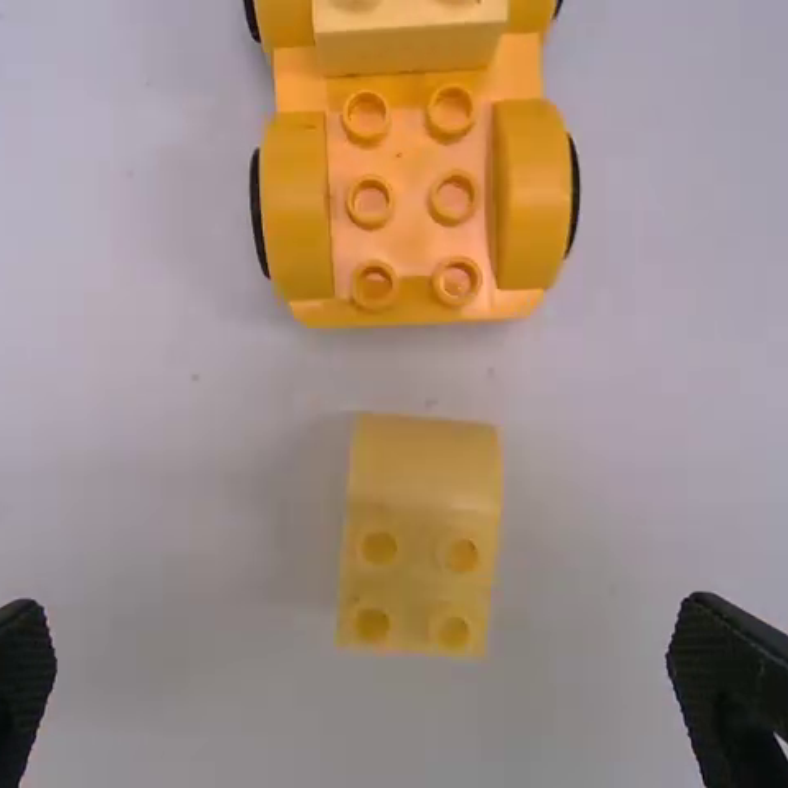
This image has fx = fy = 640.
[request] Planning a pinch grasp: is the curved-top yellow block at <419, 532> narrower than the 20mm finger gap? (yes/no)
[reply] no
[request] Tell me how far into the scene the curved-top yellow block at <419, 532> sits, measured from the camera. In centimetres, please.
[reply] 13.3cm
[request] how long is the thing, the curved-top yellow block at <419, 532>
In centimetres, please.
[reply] 4.9cm
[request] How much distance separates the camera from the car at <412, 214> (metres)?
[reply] 0.122m
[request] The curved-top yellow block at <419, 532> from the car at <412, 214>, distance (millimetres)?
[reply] 64mm
